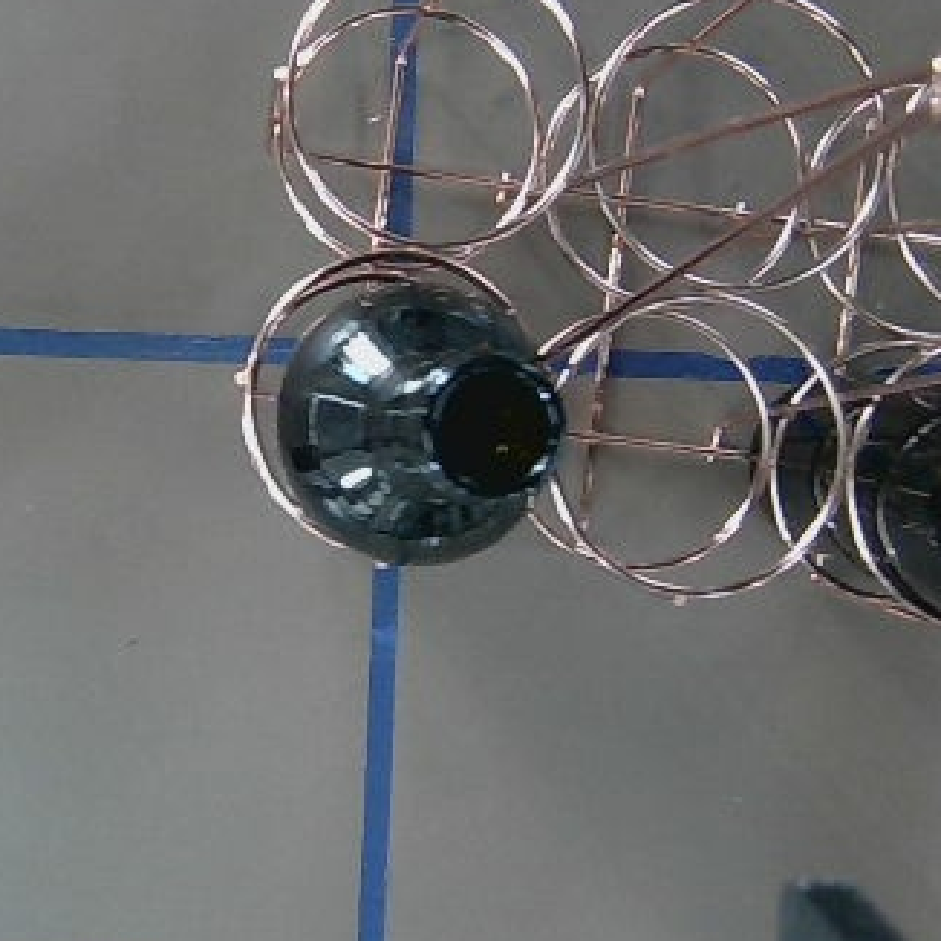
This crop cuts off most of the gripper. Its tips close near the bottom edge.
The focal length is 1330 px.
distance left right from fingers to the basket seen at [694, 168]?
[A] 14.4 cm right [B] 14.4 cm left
A

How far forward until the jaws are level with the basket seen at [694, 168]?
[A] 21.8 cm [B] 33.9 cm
B

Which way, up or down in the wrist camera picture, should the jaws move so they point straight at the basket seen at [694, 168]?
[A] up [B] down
A

